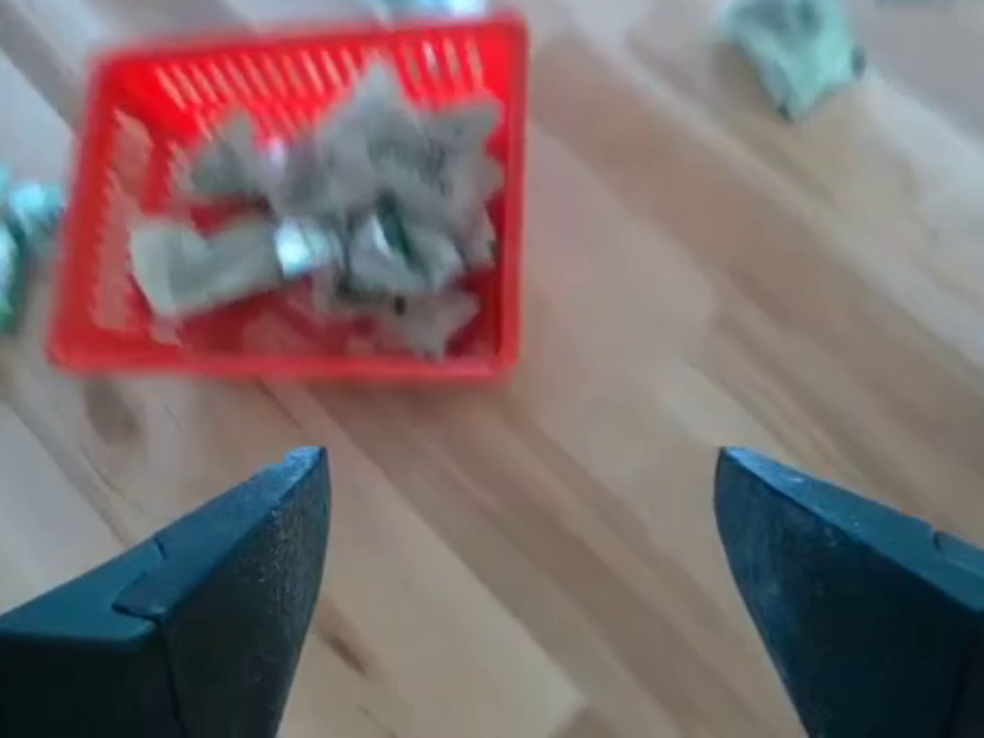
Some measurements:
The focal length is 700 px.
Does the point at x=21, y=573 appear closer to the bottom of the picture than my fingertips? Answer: Yes.
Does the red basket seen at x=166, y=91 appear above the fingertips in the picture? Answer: Yes.
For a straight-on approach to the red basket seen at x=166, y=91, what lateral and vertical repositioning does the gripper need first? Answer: I'd say 12.0 cm left and 5.7 cm up.
